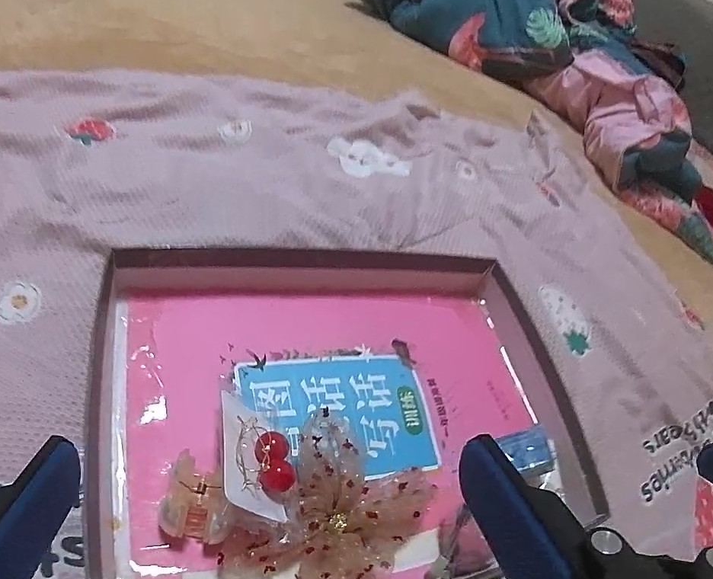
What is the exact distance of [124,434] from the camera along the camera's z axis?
0.753ft

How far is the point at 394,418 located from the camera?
0.29m

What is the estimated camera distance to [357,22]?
1.05 m

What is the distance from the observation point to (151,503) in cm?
21.0

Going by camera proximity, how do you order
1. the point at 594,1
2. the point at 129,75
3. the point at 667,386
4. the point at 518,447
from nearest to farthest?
the point at 518,447 → the point at 667,386 → the point at 129,75 → the point at 594,1

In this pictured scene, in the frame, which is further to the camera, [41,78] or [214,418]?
[41,78]

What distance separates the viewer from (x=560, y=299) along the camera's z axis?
0.43 m

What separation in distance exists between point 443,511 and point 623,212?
0.67m

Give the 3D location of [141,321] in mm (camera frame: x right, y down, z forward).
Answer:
(-139, 20, 282)

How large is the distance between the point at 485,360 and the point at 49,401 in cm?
30.9

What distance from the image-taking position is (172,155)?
395 mm

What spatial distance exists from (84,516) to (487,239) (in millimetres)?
419

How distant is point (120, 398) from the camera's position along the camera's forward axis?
24.2cm

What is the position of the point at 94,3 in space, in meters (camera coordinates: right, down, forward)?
(-0.522, -0.631, 0.751)

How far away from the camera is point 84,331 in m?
0.26

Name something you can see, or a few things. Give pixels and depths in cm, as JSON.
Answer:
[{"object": "dark purple tray", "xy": [298, 264], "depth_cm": 32.8}, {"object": "sheer red-dotted bow", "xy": [343, 537], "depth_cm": 20.8}, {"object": "cherry earring card", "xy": [263, 477], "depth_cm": 21.0}]

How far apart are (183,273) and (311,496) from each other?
0.557 feet

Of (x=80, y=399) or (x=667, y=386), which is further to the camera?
(x=667, y=386)
